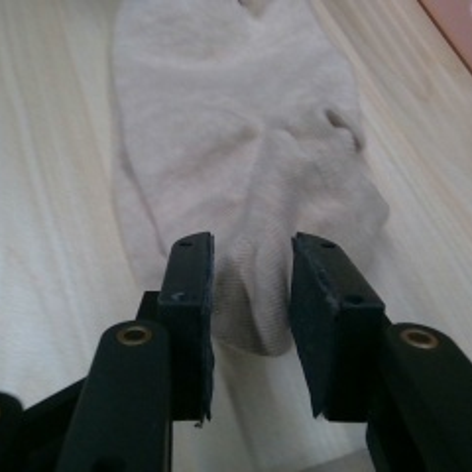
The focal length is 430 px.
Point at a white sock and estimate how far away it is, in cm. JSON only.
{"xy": [240, 166], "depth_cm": 14.4}
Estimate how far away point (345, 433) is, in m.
0.121
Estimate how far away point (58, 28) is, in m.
0.182
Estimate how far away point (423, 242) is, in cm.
14.6
